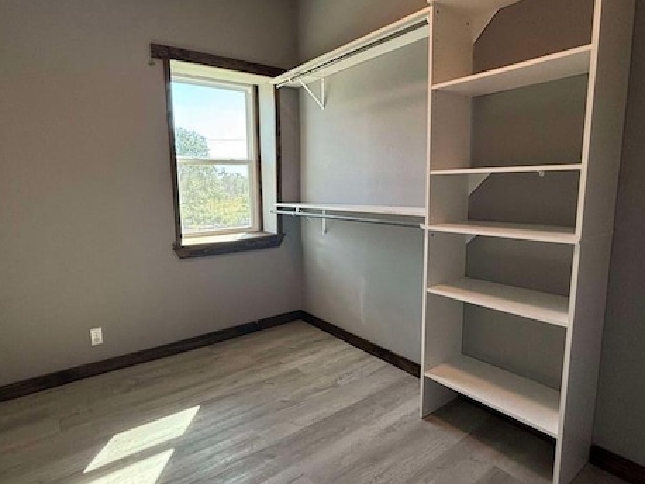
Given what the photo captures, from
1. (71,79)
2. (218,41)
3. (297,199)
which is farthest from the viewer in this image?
(297,199)

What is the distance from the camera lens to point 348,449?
173 cm

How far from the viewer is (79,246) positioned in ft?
7.06

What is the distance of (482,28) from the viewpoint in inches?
72.4

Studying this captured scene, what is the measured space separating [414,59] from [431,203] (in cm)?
95

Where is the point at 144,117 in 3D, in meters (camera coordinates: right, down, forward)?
(-1.18, -0.82, 2.29)

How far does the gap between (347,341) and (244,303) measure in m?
0.88

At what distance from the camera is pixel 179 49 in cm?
238

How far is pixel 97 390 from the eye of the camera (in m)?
2.13

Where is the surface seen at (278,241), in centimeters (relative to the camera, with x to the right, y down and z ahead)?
(-40, -1, 310)

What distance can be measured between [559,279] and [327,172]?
170 cm

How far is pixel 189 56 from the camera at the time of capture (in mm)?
2421

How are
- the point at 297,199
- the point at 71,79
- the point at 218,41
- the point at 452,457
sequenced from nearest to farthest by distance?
1. the point at 452,457
2. the point at 71,79
3. the point at 218,41
4. the point at 297,199

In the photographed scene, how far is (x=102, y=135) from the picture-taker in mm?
2148

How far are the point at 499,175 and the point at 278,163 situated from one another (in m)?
1.73

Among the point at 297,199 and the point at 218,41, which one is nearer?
the point at 218,41

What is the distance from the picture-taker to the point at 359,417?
1975 mm

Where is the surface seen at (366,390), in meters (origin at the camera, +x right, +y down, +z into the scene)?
(0.25, 0.89, 2.23)

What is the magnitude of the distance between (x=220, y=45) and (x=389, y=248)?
1.90m

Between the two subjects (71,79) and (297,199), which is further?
(297,199)

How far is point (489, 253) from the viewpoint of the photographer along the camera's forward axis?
197 cm

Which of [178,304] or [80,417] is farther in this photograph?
[178,304]

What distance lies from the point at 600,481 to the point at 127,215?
2778 mm
